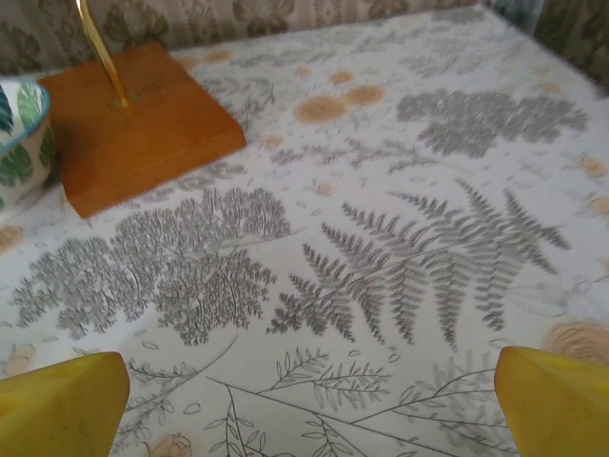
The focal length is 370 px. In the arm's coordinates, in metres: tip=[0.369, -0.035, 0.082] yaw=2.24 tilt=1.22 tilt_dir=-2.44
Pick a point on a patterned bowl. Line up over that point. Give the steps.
Patterned bowl: at (19, 143)
Spot straight below the gripper: (328, 443)
Offset right in the picture ≈ -0.163 m
Offset up in the picture ≈ 0.140 m
Picture right, in the arm's axes = (cos(yaw), sin(yaw)) = (cos(2.24), sin(2.24)) = (-0.620, 0.784)
Picture up, in the arm's axes = (-sin(yaw), cos(yaw)) = (-0.784, -0.620)
Move = offset right * picture right + offset up * picture up = -0.163 * (-0.620, 0.784) + 0.140 * (-0.784, -0.620) = (-0.009, -0.215) m
Goal = tip + move = (0.369, -0.035) + (-0.009, -0.215) = (0.360, -0.250) m
Length of the move = sqrt((-0.009)^2 + (-0.215)^2) = 0.215 m
Lined up before the move (within 0.02 m)? 0.215 >= 0.02, so no
